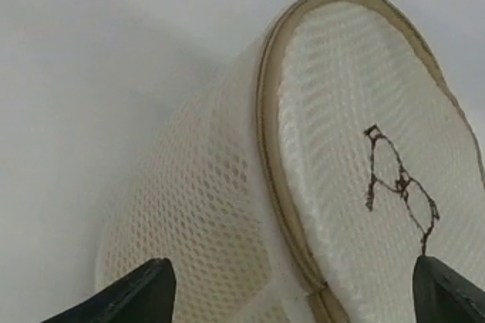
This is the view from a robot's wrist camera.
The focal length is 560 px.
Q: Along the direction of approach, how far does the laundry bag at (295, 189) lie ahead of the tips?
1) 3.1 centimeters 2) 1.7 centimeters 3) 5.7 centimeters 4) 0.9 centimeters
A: 1)
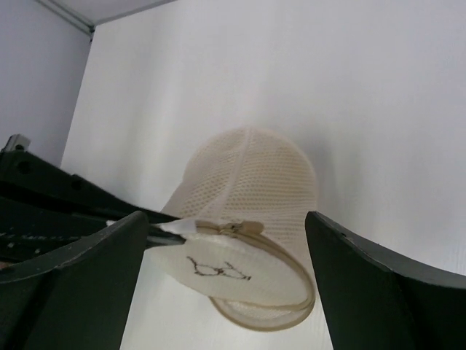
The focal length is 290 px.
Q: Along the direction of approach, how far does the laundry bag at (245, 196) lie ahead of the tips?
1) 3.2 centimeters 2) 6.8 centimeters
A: 2)
